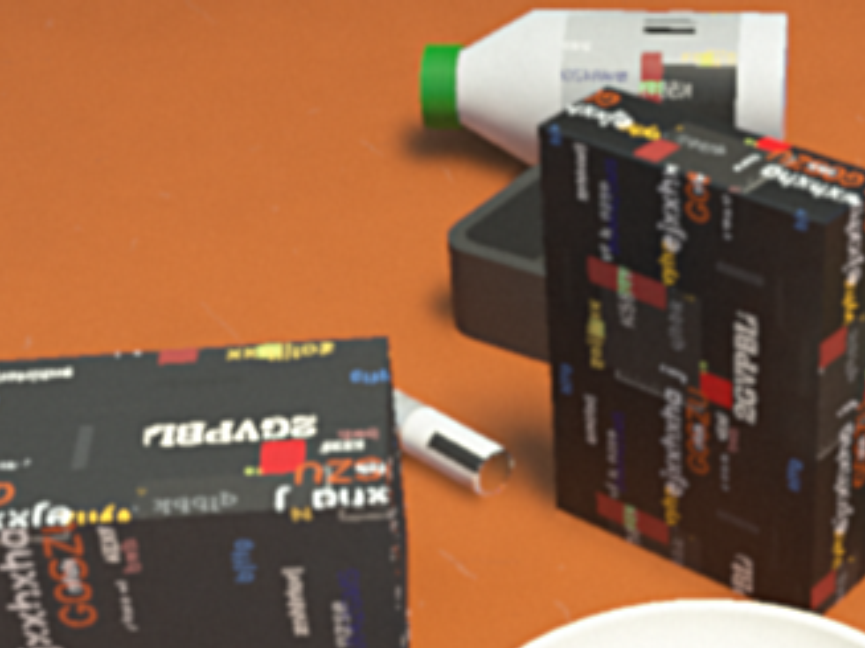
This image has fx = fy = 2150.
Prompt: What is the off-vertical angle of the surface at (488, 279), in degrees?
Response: 0°

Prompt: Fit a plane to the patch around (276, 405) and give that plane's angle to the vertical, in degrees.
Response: 90°

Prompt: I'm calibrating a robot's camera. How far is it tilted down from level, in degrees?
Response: 31°

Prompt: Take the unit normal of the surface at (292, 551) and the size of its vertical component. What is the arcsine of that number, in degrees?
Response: 0°

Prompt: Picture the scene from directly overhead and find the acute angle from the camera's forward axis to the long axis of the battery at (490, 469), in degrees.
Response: 40°

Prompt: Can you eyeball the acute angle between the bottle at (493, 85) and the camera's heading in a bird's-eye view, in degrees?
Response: 78°

